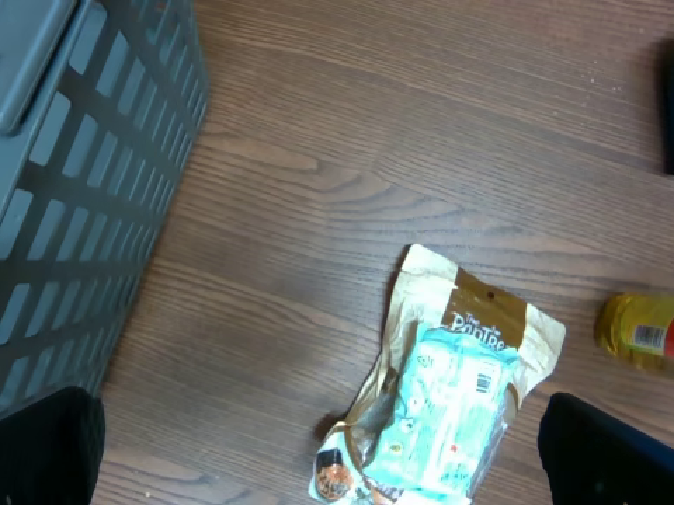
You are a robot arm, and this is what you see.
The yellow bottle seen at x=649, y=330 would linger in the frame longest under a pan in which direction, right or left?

right

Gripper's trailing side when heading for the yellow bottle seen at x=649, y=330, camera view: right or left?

left

